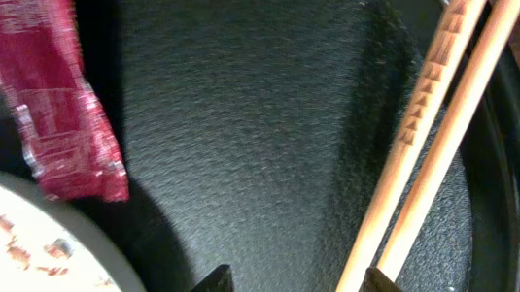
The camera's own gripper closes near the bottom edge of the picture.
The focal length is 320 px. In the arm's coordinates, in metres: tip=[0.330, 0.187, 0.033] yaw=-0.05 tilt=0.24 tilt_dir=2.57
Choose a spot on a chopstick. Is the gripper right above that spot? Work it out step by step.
Chopstick: at (475, 77)
Where the gripper would land: (312, 222)
Gap right in the image ≈ 0.045 m
Gap up in the image ≈ 0.060 m
Image right, in the arm's axes = (cos(yaw), sin(yaw)) = (cos(-0.05), sin(-0.05)) = (0.999, -0.050)
Image up, in the arm's axes = (-sin(yaw), cos(yaw)) = (0.050, 0.999)
Move = gap right * image right + gap up * image up = 0.045 * (0.999, -0.050) + 0.060 * (0.050, 0.999) = (0.048, 0.058) m
New position = tip + move = (0.330, 0.187) + (0.048, 0.058) = (0.378, 0.245) m
Length of the move = sqrt(0.048^2 + 0.058^2) = 0.075 m
Lined up (within 0.02 m)? 0.075 >= 0.02, so no
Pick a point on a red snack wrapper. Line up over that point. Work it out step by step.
Red snack wrapper: at (72, 152)
Where the gripper would land: (312, 222)
Gap right in the image ≈ -0.098 m
Gap up in the image ≈ 0.028 m
Image right, in the arm's axes = (cos(yaw), sin(yaw)) = (cos(-0.05), sin(-0.05)) = (0.999, -0.050)
Image up, in the arm's axes = (-sin(yaw), cos(yaw)) = (0.050, 0.999)
Move = gap right * image right + gap up * image up = -0.098 * (0.999, -0.050) + 0.028 * (0.050, 0.999) = (-0.097, 0.033) m
New position = tip + move = (0.330, 0.187) + (-0.097, 0.033) = (0.233, 0.220) m
Length of the move = sqrt((-0.097)^2 + 0.033^2) = 0.102 m
Lined up before the move (within 0.02 m)? 0.102 >= 0.02, so no
